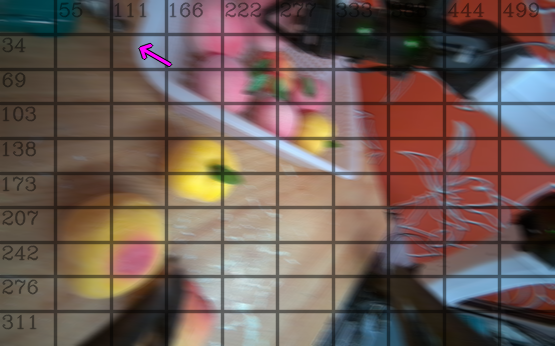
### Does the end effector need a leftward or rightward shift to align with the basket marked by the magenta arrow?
left

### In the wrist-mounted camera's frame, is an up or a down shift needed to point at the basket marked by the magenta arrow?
up

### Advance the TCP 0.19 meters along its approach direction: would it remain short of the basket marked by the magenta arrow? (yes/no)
no

